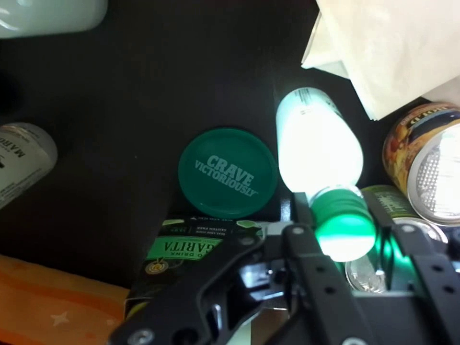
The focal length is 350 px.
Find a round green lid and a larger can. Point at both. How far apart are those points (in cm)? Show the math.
Round green lid: pixel (227, 170), depth ≈ 31.1 cm
Larger can: pixel (453, 156), depth ≈ 25.5 cm
Offset across the image ≈ 17.1 cm
Depth offset = 31.1 - 25.5 = 5.6 cm
Straight-line distance = √(offset across the image² + depth offset²) = √(17.1² + 5.6²) = 18.0 cm
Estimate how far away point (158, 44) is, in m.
0.27
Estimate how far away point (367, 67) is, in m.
0.27
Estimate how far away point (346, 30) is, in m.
0.26
